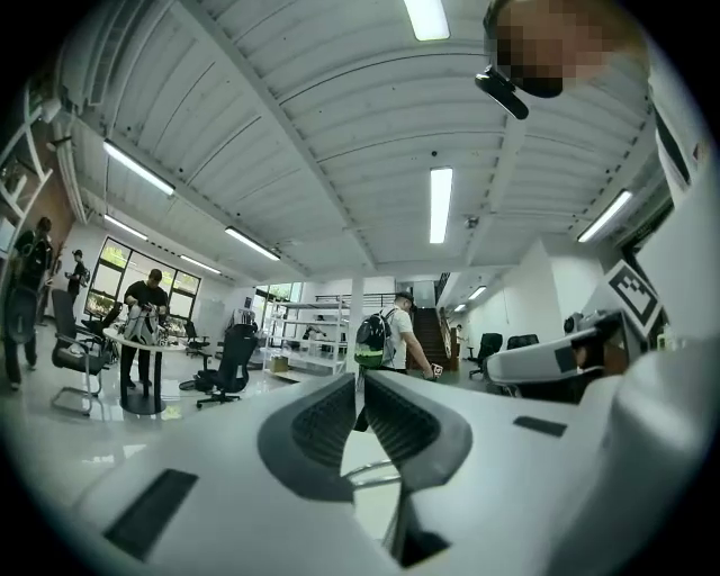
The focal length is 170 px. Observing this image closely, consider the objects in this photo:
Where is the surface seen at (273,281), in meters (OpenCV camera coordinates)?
(-2.480, -0.211, 4.604)

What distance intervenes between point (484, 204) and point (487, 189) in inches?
11.26

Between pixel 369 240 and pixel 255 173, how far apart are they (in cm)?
213.1

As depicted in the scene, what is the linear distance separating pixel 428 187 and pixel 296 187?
169.7 cm

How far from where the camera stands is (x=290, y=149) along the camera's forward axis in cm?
130.0

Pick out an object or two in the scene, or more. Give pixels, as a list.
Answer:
- thin curved metal bar [374,466]

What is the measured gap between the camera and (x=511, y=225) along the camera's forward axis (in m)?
2.207

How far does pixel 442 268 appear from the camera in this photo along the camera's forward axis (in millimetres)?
3516

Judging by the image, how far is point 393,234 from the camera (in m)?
2.920

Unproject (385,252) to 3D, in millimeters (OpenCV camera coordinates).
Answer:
(542, -779, 3547)

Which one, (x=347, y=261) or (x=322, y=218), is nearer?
(x=322, y=218)

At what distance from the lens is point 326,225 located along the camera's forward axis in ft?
8.988

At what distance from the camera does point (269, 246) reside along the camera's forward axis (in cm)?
337.7

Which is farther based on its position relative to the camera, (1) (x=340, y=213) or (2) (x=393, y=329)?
(1) (x=340, y=213)

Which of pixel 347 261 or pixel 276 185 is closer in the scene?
pixel 276 185

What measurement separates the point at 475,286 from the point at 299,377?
4880mm

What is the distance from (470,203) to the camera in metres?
2.014

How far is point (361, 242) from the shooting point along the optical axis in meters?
3.037
